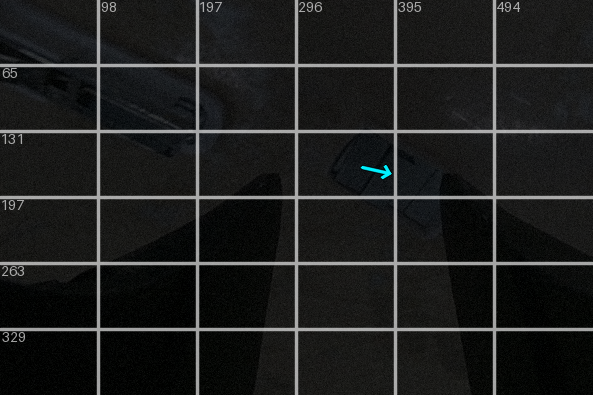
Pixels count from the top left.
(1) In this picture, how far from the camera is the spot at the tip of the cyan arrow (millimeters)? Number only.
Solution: 207
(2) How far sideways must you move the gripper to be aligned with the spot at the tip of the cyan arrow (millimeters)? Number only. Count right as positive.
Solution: 12
